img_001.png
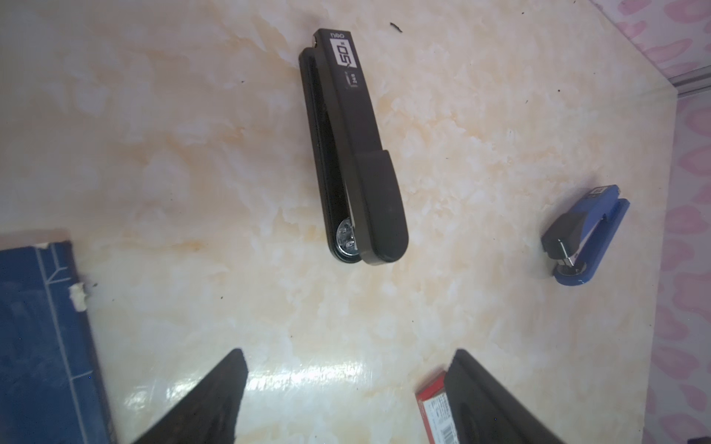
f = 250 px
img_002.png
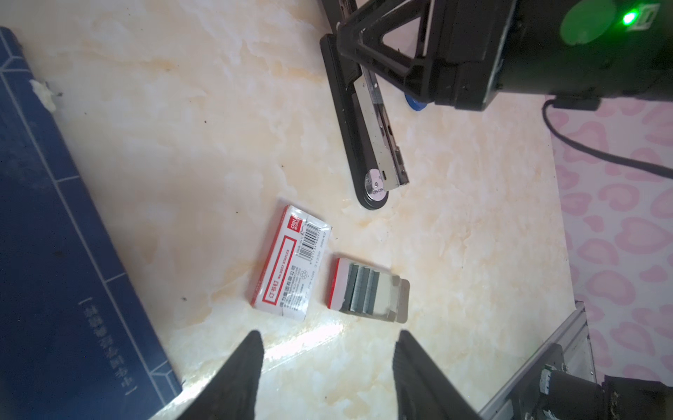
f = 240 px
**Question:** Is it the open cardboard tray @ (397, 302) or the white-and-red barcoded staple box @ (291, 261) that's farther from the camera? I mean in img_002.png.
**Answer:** The open cardboard tray.

